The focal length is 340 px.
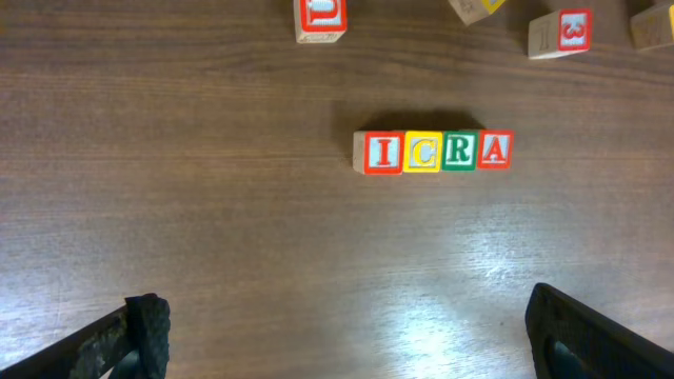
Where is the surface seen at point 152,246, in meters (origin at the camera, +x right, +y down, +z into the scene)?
(-0.137, 0.042, 0.251)

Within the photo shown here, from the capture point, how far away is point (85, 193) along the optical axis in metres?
0.23

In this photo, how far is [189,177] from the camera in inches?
9.77

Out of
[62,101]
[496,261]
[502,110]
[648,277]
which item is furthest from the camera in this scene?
[648,277]

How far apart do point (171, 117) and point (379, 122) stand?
6.04 inches

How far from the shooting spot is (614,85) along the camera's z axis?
31.4cm

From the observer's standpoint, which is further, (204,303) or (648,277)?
(648,277)

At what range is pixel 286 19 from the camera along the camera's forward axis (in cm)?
24.3

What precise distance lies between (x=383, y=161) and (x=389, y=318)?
0.493ft

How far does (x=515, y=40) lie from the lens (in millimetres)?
284

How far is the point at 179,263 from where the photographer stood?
0.26m

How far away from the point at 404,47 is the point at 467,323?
0.26 metres

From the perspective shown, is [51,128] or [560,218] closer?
[51,128]

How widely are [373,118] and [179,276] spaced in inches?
7.60

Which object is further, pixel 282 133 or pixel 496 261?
pixel 496 261

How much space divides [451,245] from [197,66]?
0.826ft

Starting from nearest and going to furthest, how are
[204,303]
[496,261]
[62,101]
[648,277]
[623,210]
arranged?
1. [62,101]
2. [204,303]
3. [496,261]
4. [623,210]
5. [648,277]

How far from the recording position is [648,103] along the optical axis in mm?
326

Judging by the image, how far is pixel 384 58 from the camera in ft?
0.86

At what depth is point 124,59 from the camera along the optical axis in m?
0.23

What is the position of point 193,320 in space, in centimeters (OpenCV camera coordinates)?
(-11.3, 10.3, 26.8)

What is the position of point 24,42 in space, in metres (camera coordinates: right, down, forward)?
(-0.195, -0.092, 0.212)

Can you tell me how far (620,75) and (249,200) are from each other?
1.159 ft
